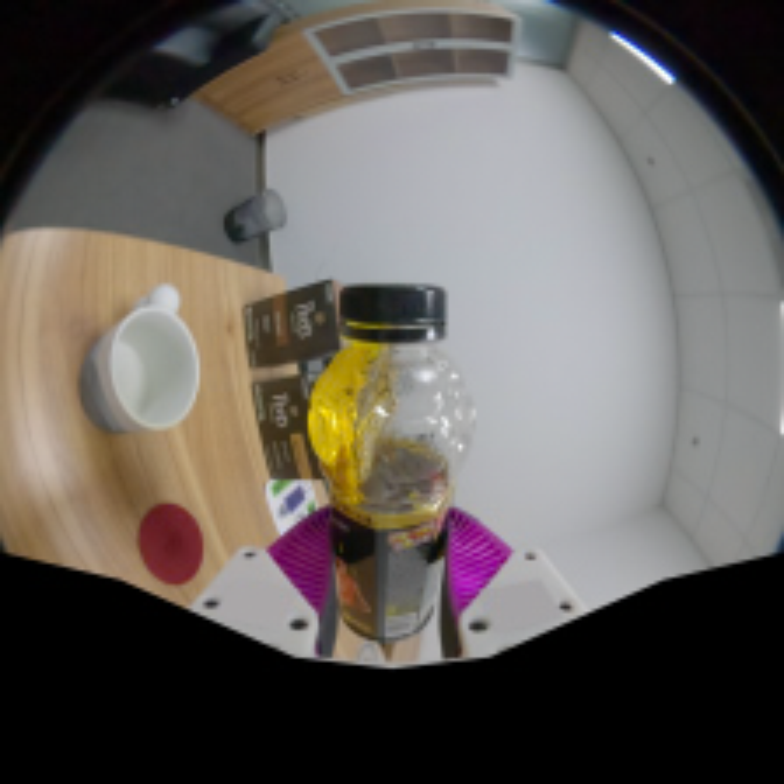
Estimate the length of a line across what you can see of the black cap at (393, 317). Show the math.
Real size: about 1.7 cm
Opposite edges: (393, 285), (393, 341)
Size in the image = 341 - 285 = 56 px
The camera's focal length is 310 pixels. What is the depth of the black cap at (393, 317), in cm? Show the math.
Distance from the camera = focal length * real size / size in the image = 310 * 1.7 / 56 = 9.4 cm
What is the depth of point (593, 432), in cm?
151.5
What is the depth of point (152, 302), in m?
0.170
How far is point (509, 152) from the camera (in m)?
1.285
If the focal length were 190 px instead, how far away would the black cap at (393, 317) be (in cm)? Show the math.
Distance from the camera = focal length * real size / size in the image = 190 * 1.7 / 56 = 5.8 cm
